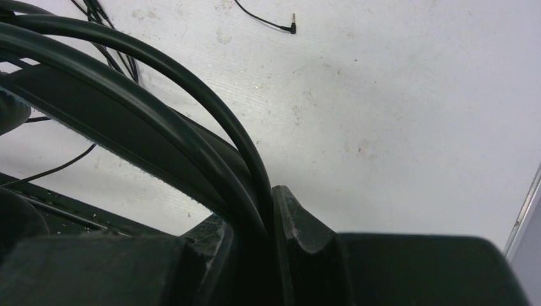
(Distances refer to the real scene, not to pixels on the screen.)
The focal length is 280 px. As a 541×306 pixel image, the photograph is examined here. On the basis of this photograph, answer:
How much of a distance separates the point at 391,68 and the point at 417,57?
1.62 inches

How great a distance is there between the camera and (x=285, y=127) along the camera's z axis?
1.339 feet

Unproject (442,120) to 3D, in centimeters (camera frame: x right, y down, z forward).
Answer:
(25.6, -4.8, 40.5)

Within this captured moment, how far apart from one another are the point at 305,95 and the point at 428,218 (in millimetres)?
260

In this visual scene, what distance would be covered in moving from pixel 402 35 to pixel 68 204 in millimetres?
560

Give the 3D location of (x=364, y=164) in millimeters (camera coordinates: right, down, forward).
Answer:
(142, 17, 410)

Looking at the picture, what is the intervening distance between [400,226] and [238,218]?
397 mm

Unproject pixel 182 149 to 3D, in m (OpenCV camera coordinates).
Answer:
(-0.024, -0.001, 0.078)

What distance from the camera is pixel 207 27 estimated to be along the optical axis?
0.401 meters

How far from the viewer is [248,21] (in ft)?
1.312

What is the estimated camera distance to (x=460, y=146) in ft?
1.333

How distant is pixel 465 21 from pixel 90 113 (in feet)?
1.629

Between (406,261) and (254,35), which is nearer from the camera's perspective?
(406,261)

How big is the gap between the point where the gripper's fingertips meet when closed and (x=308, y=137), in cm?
27.0

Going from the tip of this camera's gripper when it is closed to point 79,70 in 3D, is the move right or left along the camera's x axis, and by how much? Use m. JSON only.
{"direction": "left", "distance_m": 0.046}

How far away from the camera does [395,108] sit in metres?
0.404

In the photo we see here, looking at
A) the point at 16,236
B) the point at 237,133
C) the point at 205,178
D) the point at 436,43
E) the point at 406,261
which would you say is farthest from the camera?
the point at 436,43

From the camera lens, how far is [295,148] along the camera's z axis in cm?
41.0

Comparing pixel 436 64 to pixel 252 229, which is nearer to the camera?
pixel 252 229

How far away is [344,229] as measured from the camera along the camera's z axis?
0.416 m

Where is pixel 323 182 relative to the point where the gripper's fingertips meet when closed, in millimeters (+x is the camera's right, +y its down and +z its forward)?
(85, 27, 263)

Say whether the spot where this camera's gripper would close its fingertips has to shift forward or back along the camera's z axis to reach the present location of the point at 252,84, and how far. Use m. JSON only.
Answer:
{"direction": "forward", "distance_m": 0.256}

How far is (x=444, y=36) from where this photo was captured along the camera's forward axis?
39.8 cm

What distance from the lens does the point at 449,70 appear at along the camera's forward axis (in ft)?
1.313

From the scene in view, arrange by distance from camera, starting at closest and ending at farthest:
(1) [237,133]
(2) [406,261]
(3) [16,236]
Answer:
(2) [406,261]
(1) [237,133]
(3) [16,236]

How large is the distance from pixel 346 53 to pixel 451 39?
6.04 inches

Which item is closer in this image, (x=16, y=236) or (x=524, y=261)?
(x=16, y=236)
